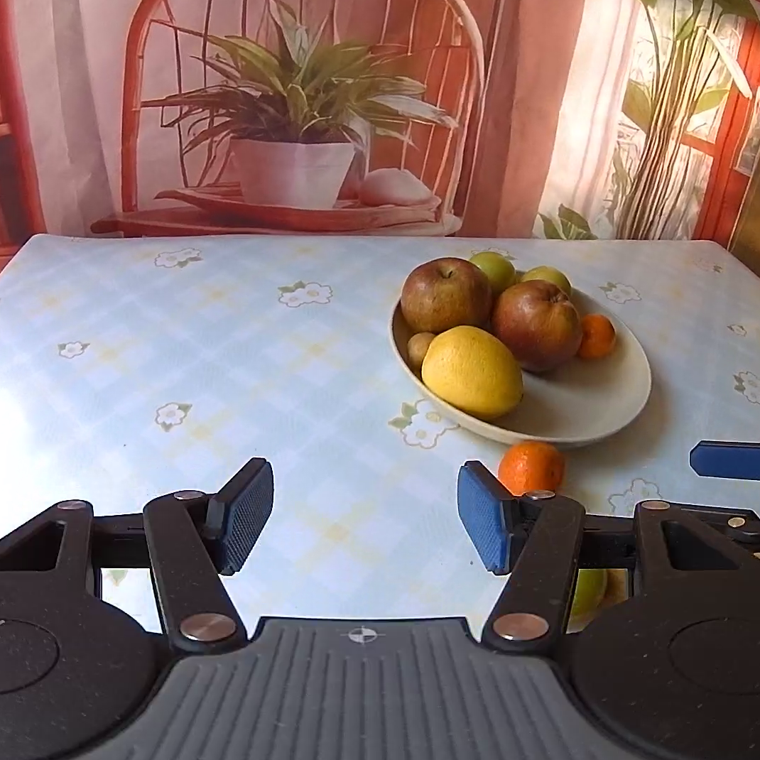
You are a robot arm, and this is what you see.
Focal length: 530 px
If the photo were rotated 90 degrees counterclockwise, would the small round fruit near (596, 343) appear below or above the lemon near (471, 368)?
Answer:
above
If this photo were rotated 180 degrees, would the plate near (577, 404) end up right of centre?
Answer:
no
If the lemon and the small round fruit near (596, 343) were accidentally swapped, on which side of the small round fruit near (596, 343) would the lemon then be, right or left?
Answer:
right
